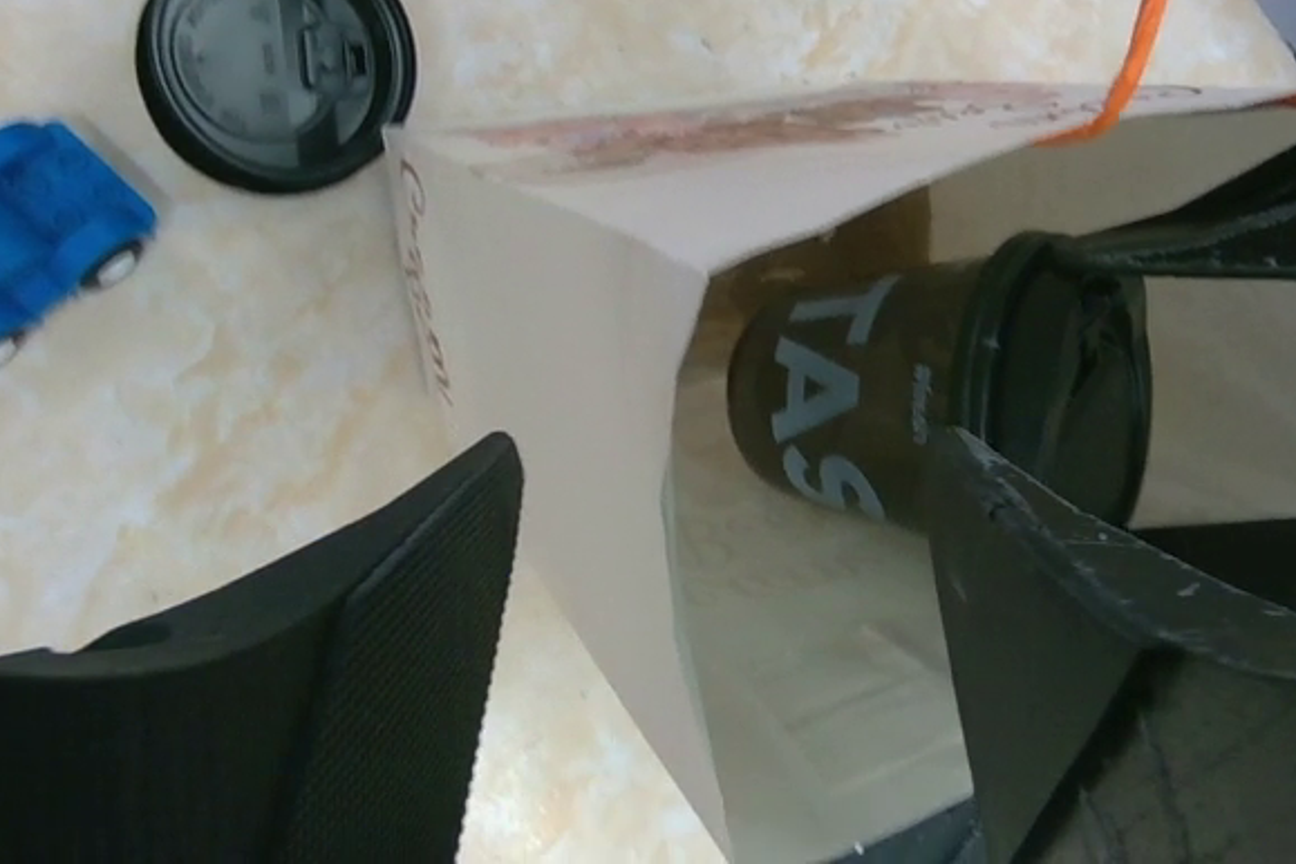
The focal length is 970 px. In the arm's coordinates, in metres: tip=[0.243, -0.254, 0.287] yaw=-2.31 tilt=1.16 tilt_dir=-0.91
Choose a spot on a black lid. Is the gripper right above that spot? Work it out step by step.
Black lid: at (276, 52)
Going straight down, the gripper lands at: (477, 530)
Error right in the image: about -0.093 m
Error up in the image: about 0.170 m
Image right, in the arm's axes = (cos(yaw), sin(yaw)) = (cos(-2.31), sin(-2.31)) = (-0.674, -0.739)
Image up, in the arm's axes = (-sin(yaw), cos(yaw)) = (0.739, -0.674)
Move = error right * image right + error up * image up = -0.093 * (-0.674, -0.739) + 0.170 * (0.739, -0.674) = (0.188, -0.046) m
New position = tip + move = (0.243, -0.254) + (0.188, -0.046) = (0.431, -0.300) m
Length of the move = sqrt(0.188^2 + (-0.046)^2) = 0.194 m
Lined up (within 0.02 m)? 0.194 >= 0.02, so no
